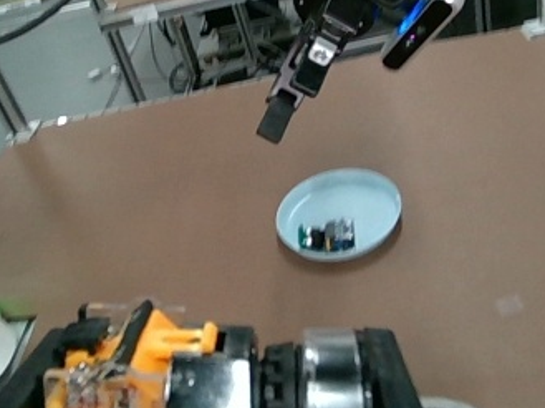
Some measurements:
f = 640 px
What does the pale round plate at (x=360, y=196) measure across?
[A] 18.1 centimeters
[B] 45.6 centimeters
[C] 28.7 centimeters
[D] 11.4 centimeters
A
